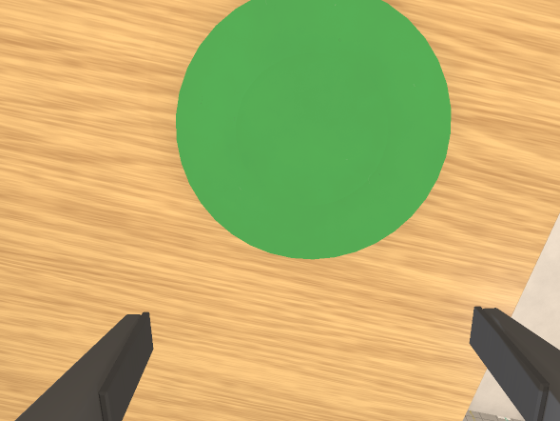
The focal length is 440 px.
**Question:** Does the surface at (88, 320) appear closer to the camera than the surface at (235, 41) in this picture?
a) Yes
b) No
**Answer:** b) No

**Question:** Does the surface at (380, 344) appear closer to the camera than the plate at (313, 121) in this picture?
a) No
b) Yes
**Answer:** a) No

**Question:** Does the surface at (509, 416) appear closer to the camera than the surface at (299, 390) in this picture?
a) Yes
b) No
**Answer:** b) No

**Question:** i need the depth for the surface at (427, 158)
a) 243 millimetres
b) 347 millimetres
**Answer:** b) 347 millimetres

